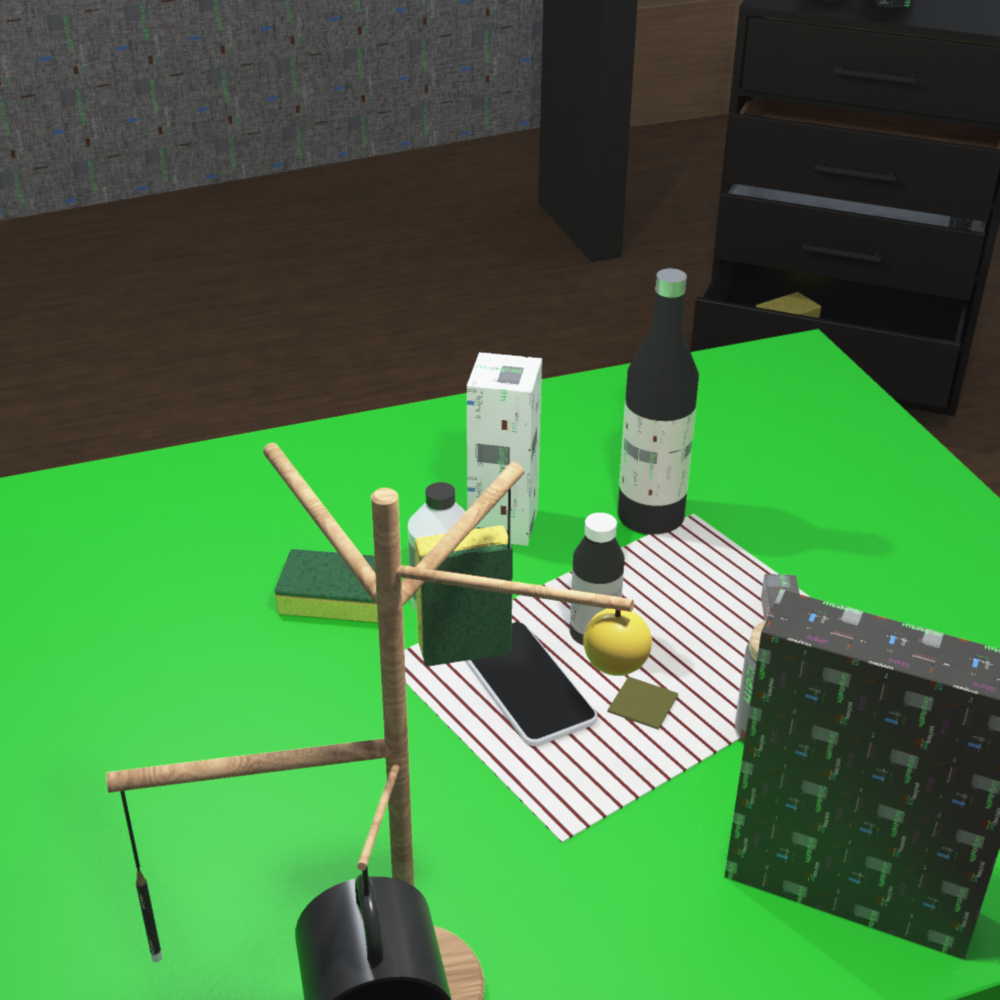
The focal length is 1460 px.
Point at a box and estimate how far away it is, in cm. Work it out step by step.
Position in the image: (505, 437)
Endpoints: (467, 448), (538, 450)
Apparent size = √((538 − 467)² + (450 − 448)²) = 71 px
Actual size ≈ 7.7 cm
Distance from the camera = focal length × actual size ÷ apparent size = 1460 × 7.7 ÷ 71 = 158.3 cm
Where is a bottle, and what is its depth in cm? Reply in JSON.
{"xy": [595, 569], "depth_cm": 140.9}
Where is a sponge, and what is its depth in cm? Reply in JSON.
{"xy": [465, 610], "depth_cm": 101.1}
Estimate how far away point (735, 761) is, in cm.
134.6
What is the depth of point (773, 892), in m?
1.22
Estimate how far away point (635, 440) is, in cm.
155.8
